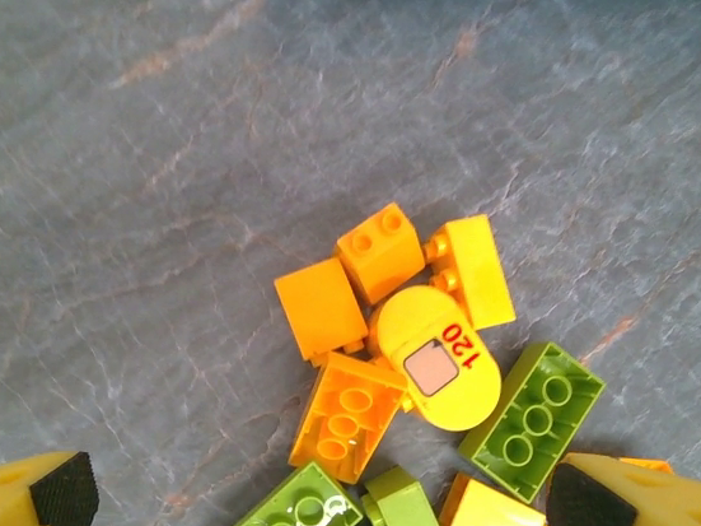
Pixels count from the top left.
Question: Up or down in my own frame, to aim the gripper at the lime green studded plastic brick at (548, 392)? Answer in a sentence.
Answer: For pointing at the lime green studded plastic brick at (548, 392), the required vertical shift in the gripper's own frame is down.

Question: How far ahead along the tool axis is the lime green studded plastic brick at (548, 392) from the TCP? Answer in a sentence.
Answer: Measured along the approach axis, the fingertips are short of the lime green studded plastic brick at (548, 392) by 11.7 cm.

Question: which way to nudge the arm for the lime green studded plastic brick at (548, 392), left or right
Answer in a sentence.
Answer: Relative to my fingers, the lime green studded plastic brick at (548, 392) is on my right.

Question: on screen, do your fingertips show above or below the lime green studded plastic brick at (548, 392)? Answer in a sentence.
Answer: The fingertips appear below the lime green studded plastic brick at (548, 392) in the frame.

